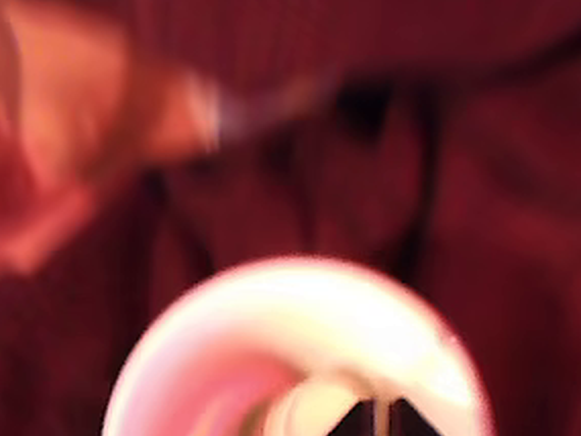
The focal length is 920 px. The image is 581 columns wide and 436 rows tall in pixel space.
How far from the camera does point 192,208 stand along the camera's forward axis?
0.923 feet

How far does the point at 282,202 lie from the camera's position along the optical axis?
28.3cm

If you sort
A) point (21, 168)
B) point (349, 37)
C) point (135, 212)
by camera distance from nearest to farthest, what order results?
point (349, 37)
point (135, 212)
point (21, 168)

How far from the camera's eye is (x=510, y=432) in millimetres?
273

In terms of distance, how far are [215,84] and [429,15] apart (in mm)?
53

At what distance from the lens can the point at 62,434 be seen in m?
0.260

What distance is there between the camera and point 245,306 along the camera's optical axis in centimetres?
21.1

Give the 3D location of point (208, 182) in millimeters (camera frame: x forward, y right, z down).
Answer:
(282, -25, -11)

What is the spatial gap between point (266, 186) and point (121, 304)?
0.056 m

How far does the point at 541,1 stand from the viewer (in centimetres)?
22.9

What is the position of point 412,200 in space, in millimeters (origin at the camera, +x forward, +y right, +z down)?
(281, 38, -5)

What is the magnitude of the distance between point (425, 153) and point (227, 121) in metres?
0.062

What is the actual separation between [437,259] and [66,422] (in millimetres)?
118

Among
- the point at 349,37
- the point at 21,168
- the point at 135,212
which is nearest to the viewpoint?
the point at 349,37

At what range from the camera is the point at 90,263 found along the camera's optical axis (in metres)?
0.263

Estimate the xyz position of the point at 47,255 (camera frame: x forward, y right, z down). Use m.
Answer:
(0.261, -0.067, 0.011)

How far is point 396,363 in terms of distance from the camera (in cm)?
21.4

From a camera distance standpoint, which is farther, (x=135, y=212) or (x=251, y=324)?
(x=135, y=212)

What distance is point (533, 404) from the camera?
27.6cm

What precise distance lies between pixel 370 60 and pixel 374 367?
0.241ft

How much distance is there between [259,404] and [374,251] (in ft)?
0.244

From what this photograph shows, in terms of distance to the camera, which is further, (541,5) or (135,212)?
(135,212)

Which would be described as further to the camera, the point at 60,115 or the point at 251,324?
the point at 60,115
